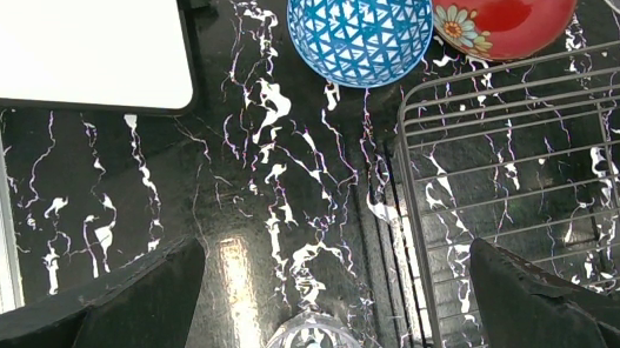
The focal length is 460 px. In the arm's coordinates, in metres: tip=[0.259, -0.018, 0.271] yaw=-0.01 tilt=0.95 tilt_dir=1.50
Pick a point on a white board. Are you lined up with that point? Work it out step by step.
White board: at (74, 17)
Going straight down, the gripper lands at: (315, 232)
Gap right in the image: about -0.170 m
Gap up in the image: about 0.145 m
Image right, in the arm's axes = (cos(yaw), sin(yaw)) = (cos(-0.01), sin(-0.01)) = (1.000, -0.010)
Image up, in the arm's axes = (-sin(yaw), cos(yaw)) = (0.010, 1.000)
Move = gap right * image right + gap up * image up = -0.170 * (1.000, -0.010) + 0.145 * (0.010, 1.000) = (-0.169, 0.147) m
Goal = tip + move = (0.259, -0.018) + (-0.169, 0.147) = (0.090, 0.129) m
Length of the move = sqrt((-0.169)^2 + 0.147^2) = 0.224 m
Lined up (within 0.02 m)? 0.224 >= 0.02, so no
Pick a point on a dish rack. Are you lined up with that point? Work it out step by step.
Dish rack: at (575, 160)
Going straight down, the gripper lands at: (315, 232)
Gap right in the image: about 0.245 m
Gap up in the image: about 0.071 m
Image right, in the arm's axes = (cos(yaw), sin(yaw)) = (cos(-0.01), sin(-0.01)) = (1.000, -0.010)
Image up, in the arm's axes = (-sin(yaw), cos(yaw)) = (0.010, 1.000)
Move = gap right * image right + gap up * image up = 0.245 * (1.000, -0.010) + 0.071 * (0.010, 1.000) = (0.246, 0.069) m
Goal = tip + move = (0.259, -0.018) + (0.246, 0.069) = (0.505, 0.051) m
Length of the move = sqrt(0.246^2 + 0.069^2) = 0.255 m
Lined up (within 0.02 m)? 0.255 >= 0.02, so no
